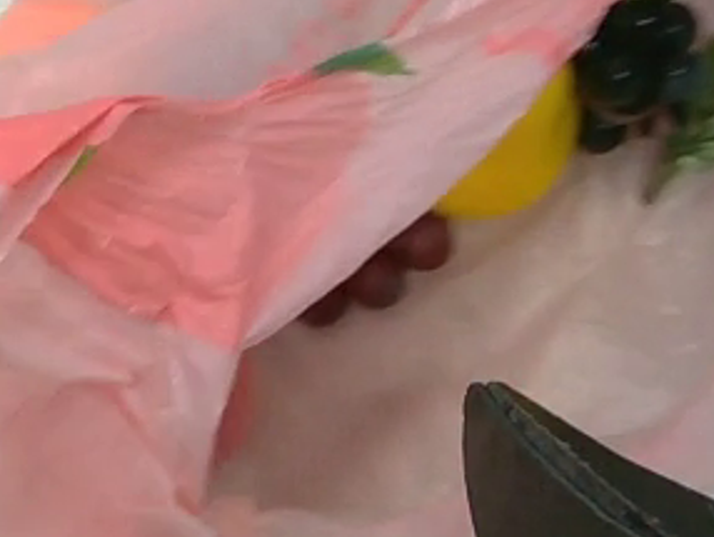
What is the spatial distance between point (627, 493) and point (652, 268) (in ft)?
0.86

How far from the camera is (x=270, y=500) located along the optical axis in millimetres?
328

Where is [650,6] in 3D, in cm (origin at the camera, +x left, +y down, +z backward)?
(-8.6, -7.7, -30.1)

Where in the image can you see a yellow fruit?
(518, 151)

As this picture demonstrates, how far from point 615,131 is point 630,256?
4.6 cm

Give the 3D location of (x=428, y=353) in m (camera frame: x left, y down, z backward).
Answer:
(-0.024, 0.029, -0.341)

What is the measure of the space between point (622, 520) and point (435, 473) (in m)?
0.24

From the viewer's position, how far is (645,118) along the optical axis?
31.7 cm

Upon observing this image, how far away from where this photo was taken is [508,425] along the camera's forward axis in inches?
5.06

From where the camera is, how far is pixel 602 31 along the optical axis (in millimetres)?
301

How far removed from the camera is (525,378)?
0.34 m

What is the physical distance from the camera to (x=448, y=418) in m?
0.34

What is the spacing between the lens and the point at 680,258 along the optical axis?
0.35 metres

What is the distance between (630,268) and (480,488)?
0.23 metres

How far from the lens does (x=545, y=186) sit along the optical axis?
325 millimetres
